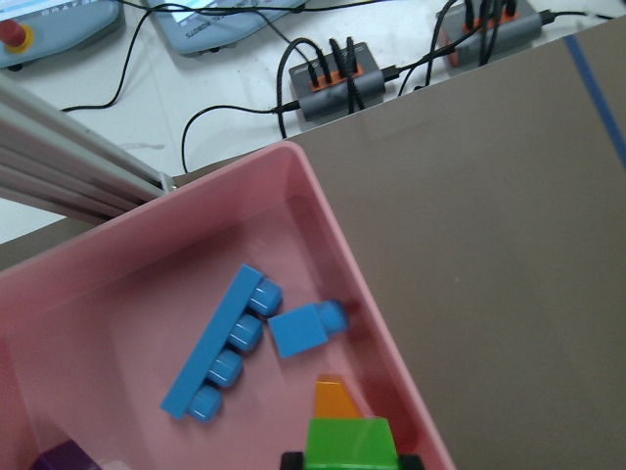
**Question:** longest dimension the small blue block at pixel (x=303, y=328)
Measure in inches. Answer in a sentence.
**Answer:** The real-world length of the small blue block at pixel (x=303, y=328) comes to approximately 2.3 inches.

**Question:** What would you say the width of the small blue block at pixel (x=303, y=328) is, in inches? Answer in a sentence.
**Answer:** The breadth of the small blue block at pixel (x=303, y=328) is about 1.2 inches.

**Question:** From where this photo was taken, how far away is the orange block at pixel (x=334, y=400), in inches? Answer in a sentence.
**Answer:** The orange block at pixel (x=334, y=400) has a depth from the camera of 13.1 inches.

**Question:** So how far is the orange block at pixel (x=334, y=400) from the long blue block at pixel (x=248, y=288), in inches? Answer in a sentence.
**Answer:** The direct distance between the orange block at pixel (x=334, y=400) and the long blue block at pixel (x=248, y=288) works out to 4.2 inches.

